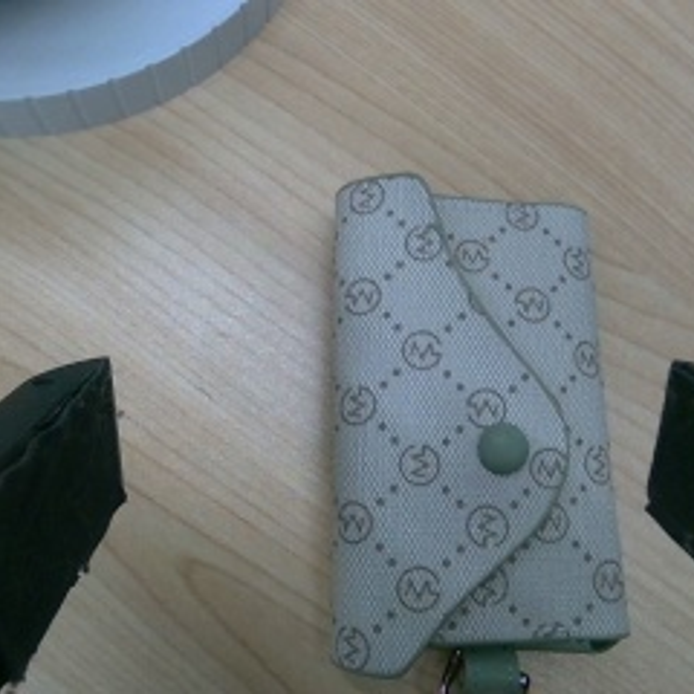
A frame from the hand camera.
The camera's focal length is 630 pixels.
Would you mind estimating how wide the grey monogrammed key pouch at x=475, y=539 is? 6 centimetres
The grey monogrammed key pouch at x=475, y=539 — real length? 10 centimetres
